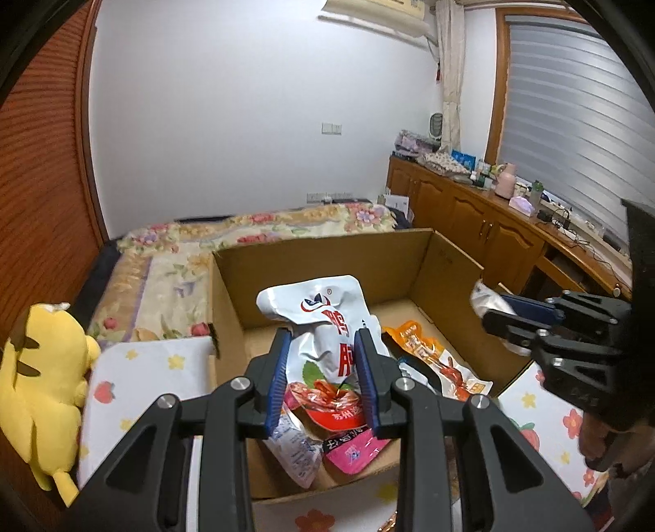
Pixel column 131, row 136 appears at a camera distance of 1.23 m.
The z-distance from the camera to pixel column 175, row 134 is 1.38 m.
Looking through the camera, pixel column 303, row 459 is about 0.17 m away.
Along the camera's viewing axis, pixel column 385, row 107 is 1.79 m out.
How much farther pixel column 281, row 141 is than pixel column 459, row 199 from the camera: 0.28 m.
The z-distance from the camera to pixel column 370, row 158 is 2.05 m.
